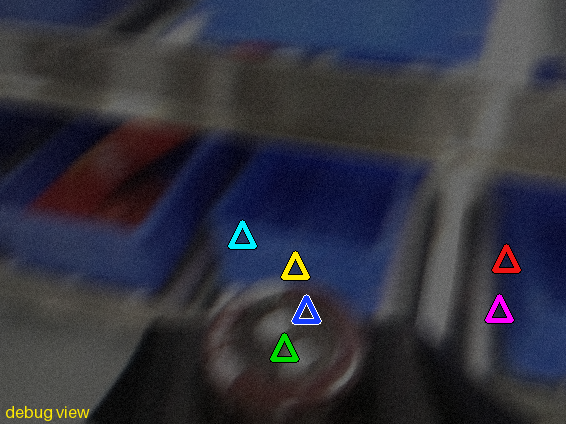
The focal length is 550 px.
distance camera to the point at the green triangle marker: 10.9 centimetres
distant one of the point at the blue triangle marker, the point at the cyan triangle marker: The point at the cyan triangle marker
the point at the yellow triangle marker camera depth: 101.9 centimetres
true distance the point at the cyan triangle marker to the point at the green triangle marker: 89.6 centimetres
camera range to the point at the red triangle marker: 108.7 centimetres
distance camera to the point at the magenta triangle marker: 106.0 centimetres
